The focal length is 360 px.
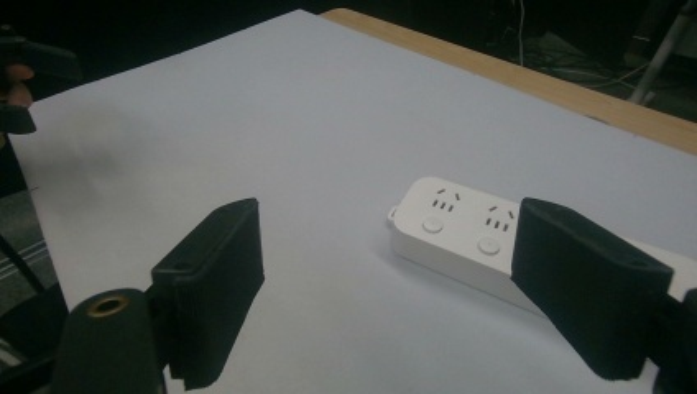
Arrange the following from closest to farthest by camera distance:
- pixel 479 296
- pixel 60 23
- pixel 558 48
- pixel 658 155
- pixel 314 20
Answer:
pixel 479 296
pixel 658 155
pixel 314 20
pixel 60 23
pixel 558 48

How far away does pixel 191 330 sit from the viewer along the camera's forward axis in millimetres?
64

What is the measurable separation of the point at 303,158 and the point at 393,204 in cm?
11.4

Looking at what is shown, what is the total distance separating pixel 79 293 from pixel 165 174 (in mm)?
137

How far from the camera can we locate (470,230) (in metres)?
0.26

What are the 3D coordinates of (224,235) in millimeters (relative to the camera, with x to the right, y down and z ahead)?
(-26, 8, 76)

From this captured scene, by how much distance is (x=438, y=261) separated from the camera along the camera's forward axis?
10.22 inches

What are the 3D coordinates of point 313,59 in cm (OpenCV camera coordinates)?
(-5.3, -20.7, 54.0)

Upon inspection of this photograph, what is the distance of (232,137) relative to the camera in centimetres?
41.1

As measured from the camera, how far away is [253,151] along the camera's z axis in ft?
1.28

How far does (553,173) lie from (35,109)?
2.101ft

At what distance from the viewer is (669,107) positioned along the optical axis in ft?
4.65

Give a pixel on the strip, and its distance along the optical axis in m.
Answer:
(469, 238), 0.253 m

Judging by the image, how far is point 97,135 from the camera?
0.43 meters

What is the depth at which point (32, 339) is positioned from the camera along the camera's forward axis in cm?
34.3

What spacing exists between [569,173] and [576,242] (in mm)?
309

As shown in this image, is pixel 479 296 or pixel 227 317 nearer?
pixel 227 317

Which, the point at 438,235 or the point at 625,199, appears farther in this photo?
the point at 625,199
